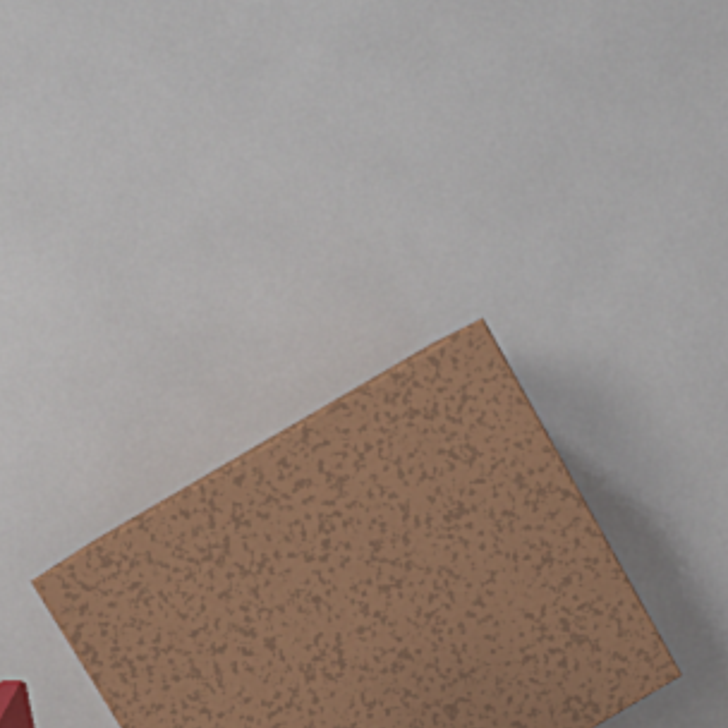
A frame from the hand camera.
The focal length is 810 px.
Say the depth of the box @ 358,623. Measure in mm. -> about 167 mm
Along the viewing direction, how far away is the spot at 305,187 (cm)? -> about 23.0 cm
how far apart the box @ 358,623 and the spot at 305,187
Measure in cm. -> about 12.1 cm
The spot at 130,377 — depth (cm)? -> about 22.1 cm
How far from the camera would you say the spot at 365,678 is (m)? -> about 0.166 m
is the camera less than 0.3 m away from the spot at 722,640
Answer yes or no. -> yes
